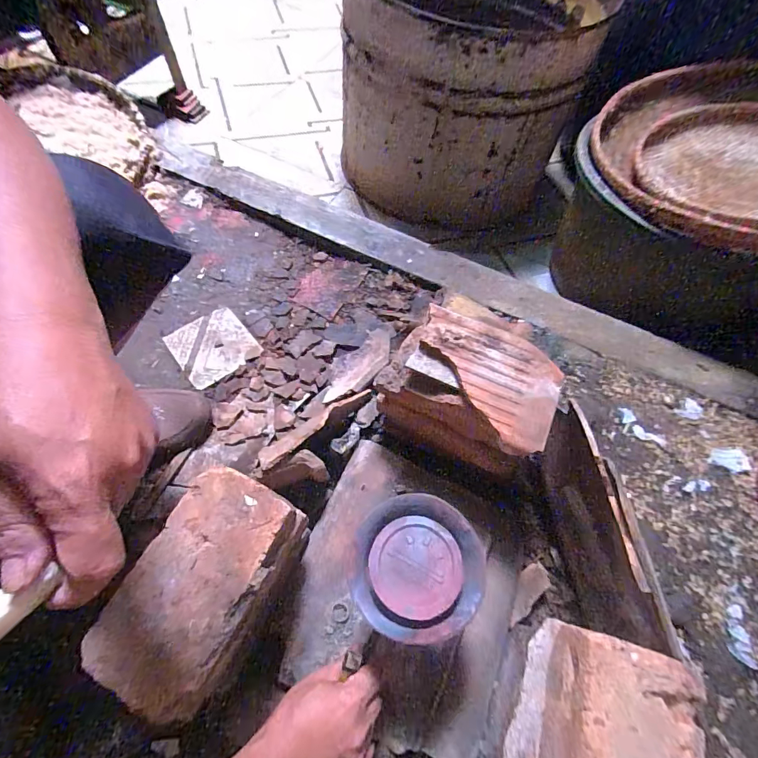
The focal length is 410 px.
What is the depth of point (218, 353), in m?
0.730
